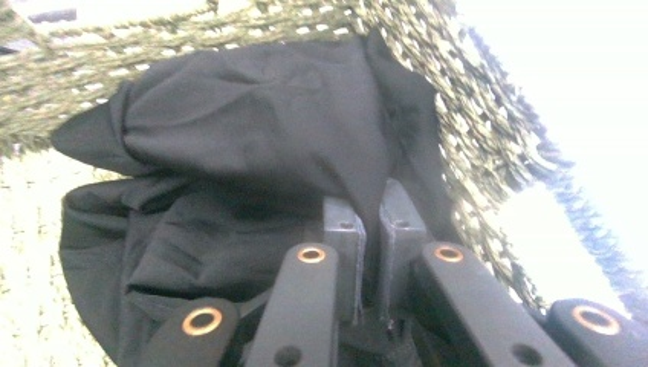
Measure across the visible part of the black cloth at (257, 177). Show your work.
True size ≈ 19.3 cm
Opposite edges: (62, 241), (435, 120)
Apparent size = sqrt((435 - 62)^2 + (241 - 120)^2) = 392 px
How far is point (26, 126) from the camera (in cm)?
19.6
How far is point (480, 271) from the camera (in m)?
0.07
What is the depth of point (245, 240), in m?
0.14
